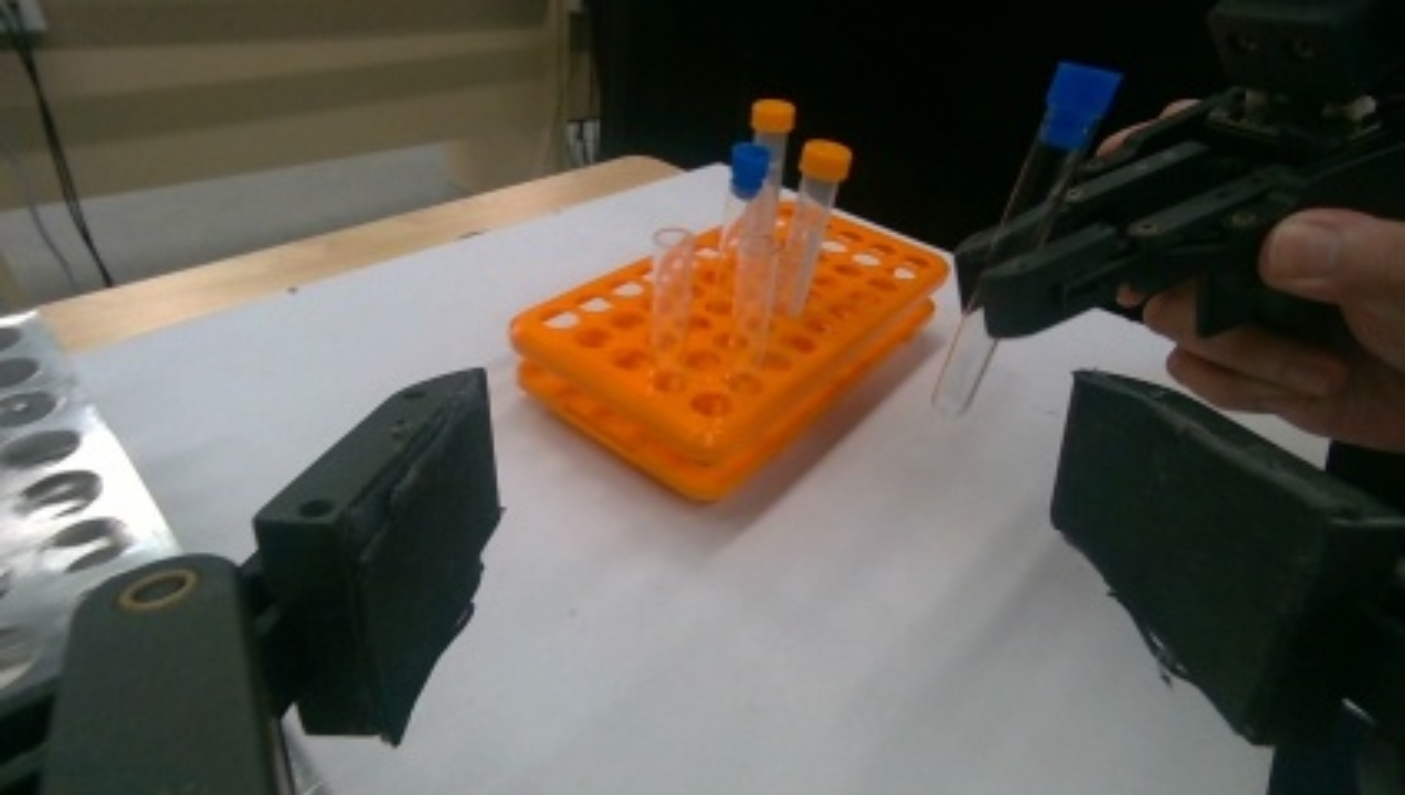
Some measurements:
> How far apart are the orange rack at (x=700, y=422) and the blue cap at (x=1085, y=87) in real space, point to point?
About 0.167 m
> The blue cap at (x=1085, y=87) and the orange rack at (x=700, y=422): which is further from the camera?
The orange rack
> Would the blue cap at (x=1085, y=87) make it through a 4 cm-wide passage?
Yes
